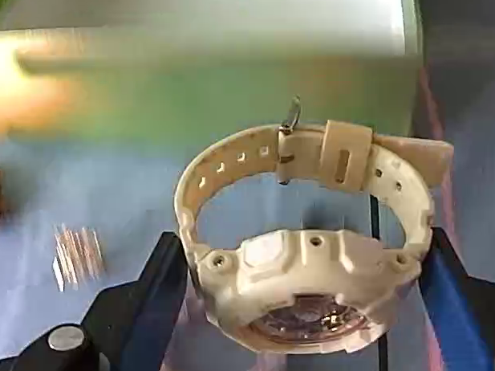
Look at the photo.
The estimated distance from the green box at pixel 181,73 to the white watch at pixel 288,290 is 13 centimetres.
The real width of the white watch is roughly 6 centimetres.
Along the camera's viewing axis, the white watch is 9 centimetres out.
